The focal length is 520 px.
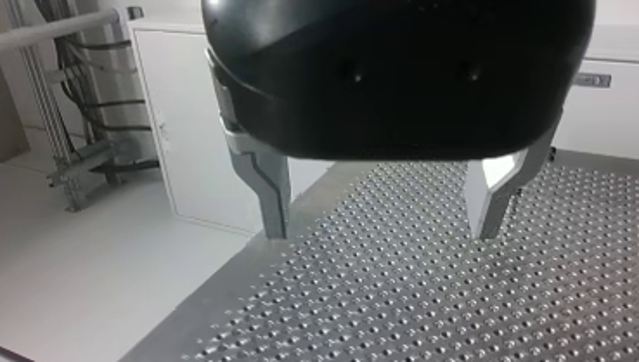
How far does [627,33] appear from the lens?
47.29 inches

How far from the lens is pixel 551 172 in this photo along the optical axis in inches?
27.84

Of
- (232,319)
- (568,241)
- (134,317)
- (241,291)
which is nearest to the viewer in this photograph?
(232,319)

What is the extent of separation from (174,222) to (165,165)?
24.5 cm

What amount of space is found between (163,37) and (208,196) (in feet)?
1.77

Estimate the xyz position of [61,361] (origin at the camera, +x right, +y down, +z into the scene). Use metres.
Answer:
(-0.683, 0.478, 1.414)

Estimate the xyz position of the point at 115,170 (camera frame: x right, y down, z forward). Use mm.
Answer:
(-843, -42, 2222)

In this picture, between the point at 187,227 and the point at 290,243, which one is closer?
the point at 290,243

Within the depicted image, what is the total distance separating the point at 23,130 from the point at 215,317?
2566mm

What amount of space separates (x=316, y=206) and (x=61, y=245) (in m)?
1.57

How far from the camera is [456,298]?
19.16 inches

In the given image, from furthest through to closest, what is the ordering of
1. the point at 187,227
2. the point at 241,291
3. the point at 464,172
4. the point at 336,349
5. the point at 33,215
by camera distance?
the point at 33,215, the point at 187,227, the point at 464,172, the point at 241,291, the point at 336,349

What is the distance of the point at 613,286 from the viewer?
1.620 ft

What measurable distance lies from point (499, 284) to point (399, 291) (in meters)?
0.10

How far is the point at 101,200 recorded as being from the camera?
2200 millimetres

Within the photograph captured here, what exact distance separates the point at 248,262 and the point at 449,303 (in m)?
0.21

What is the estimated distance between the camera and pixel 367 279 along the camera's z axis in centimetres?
52.0

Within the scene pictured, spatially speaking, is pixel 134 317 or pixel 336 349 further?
pixel 134 317

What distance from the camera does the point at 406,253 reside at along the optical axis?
0.56 metres

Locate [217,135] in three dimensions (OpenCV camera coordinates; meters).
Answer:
(-0.326, -0.143, 1.703)

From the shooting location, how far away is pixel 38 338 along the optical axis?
1492 mm

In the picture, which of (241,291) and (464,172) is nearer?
(241,291)

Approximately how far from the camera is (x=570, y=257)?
0.54 m
